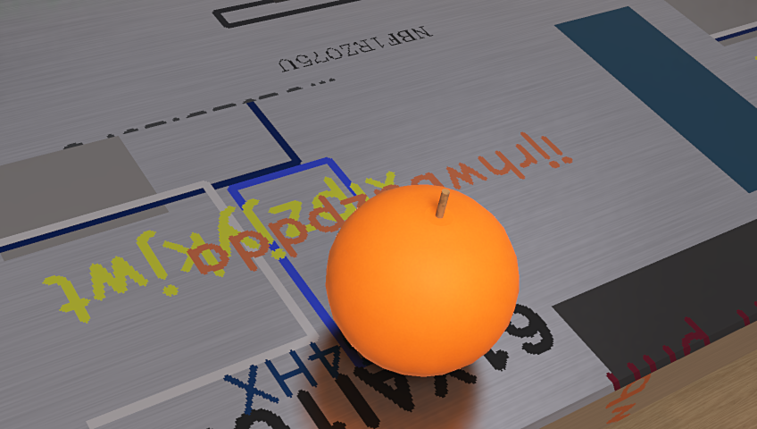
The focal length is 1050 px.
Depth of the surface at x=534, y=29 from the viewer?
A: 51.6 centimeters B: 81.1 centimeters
A
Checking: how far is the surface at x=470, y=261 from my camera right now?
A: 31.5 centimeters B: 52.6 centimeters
A
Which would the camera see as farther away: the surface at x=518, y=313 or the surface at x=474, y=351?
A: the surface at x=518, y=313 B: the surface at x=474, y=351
A
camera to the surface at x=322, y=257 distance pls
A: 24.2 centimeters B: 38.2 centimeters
B
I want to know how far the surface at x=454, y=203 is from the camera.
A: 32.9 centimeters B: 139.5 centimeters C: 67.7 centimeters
A
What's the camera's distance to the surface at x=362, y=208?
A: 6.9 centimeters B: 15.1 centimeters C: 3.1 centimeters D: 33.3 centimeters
D
